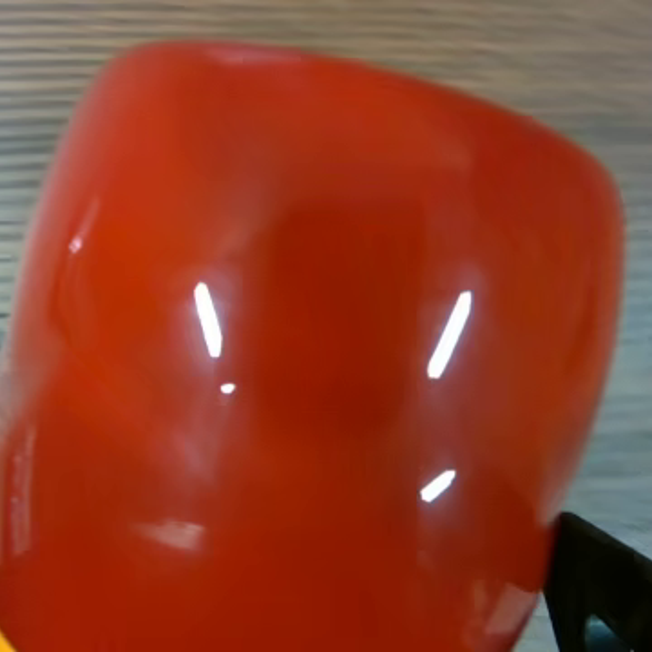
(1) gripper cam: up or down to line up with the red bottle?
Solution: up
(2) If the gripper moves 0.02 m in the direction it points, is it still short of the red bottle, or not?
Solution: no
